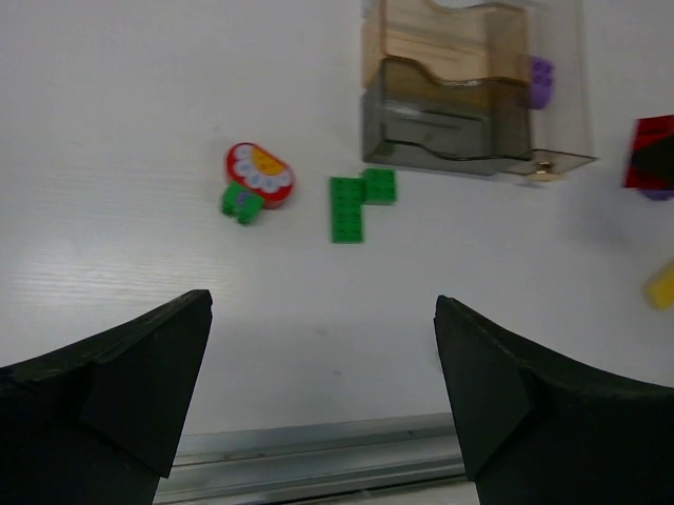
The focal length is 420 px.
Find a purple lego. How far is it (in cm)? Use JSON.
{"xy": [541, 67], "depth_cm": 47.5}
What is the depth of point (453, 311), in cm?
12.6
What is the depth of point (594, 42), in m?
0.536
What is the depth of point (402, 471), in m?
0.397
